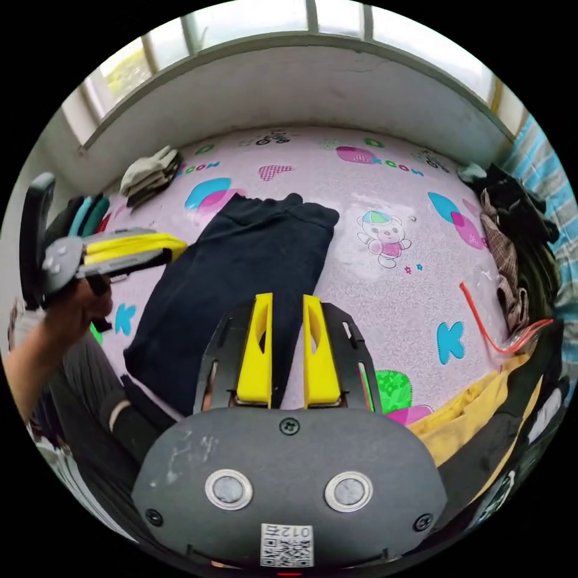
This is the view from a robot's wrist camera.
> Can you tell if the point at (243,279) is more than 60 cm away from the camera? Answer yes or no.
No
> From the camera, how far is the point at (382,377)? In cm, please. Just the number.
24.3
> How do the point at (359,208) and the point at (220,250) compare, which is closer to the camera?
point at (220,250)
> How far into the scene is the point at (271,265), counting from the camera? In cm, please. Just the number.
28.1
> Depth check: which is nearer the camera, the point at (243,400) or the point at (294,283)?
point at (243,400)
